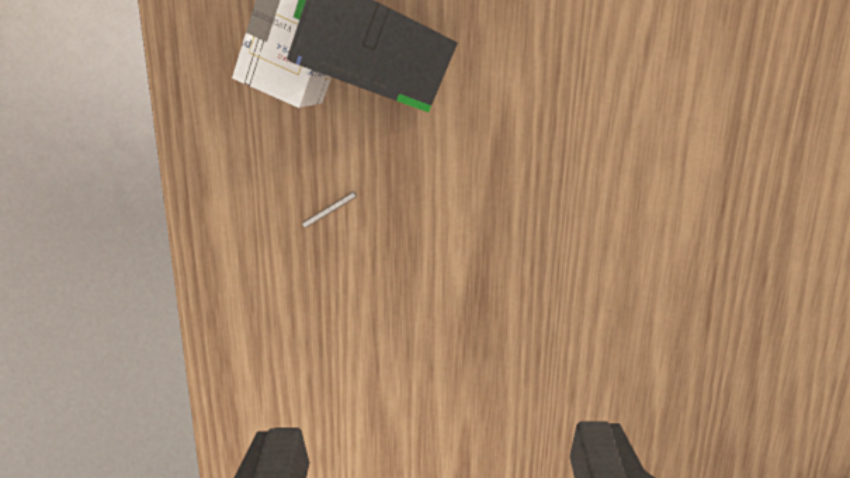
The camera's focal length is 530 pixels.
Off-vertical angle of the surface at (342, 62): 51°
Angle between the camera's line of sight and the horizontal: 72°
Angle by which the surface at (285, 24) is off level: 0°
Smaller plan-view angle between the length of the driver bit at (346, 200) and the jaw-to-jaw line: 31°
